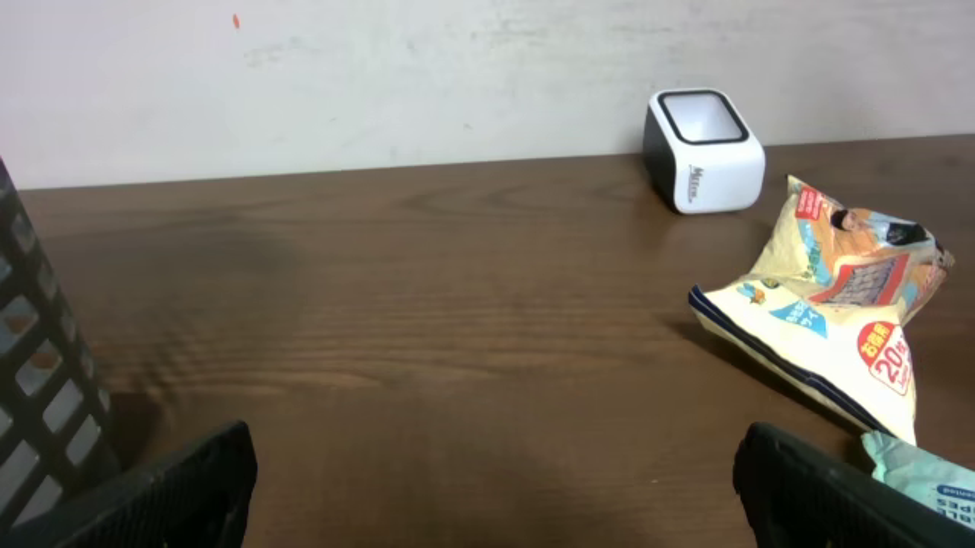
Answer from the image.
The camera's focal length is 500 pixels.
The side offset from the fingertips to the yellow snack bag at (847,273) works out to 0.24 m to the right.
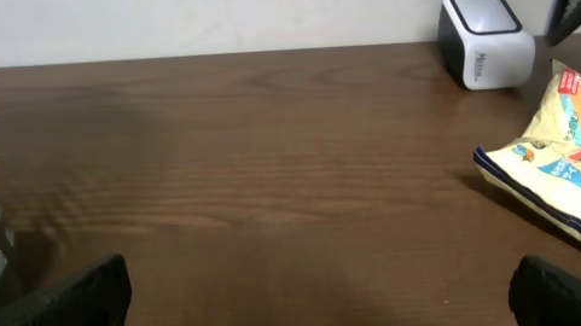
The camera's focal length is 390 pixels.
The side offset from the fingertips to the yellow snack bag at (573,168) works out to 0.20 m to the right.
